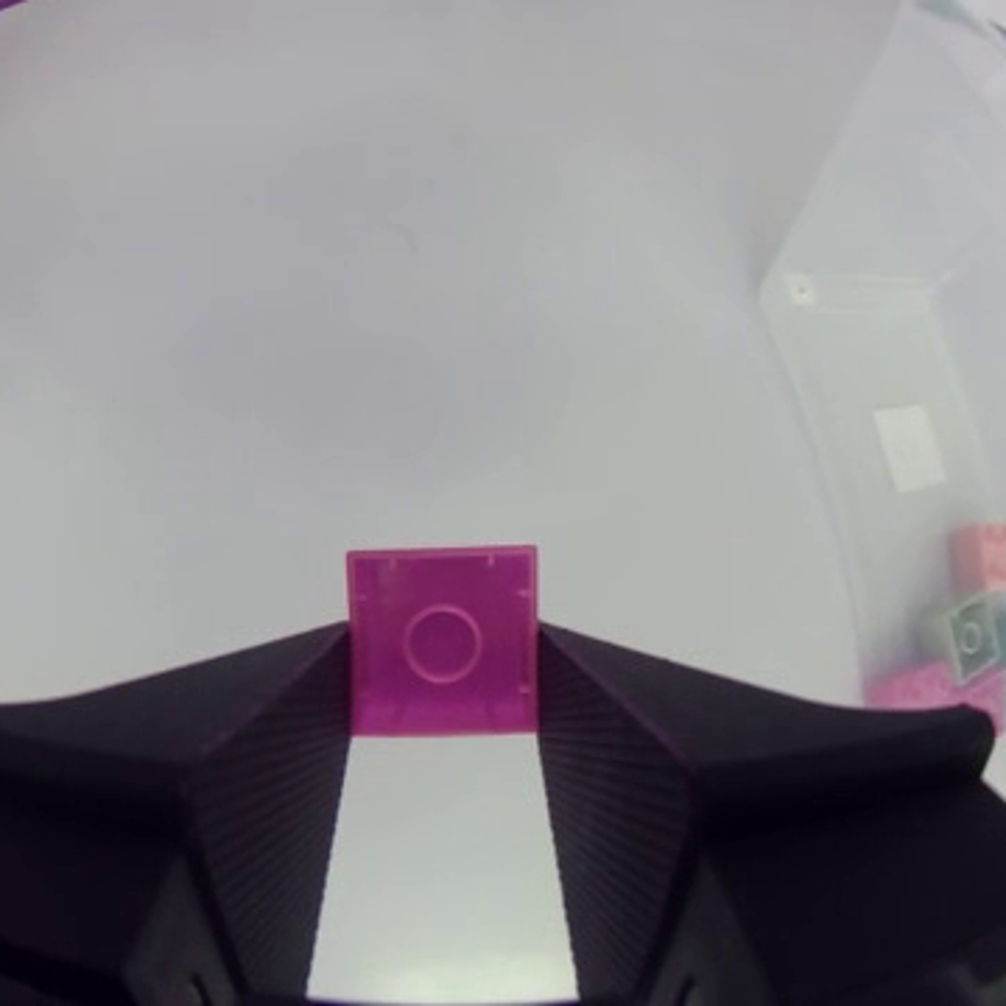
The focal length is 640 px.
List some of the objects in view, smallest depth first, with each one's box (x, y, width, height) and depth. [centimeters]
1. pink toy block: [347, 545, 190, 190]; 9.8 cm
2. teal toy block: [919, 595, 81, 90]; 19.3 cm

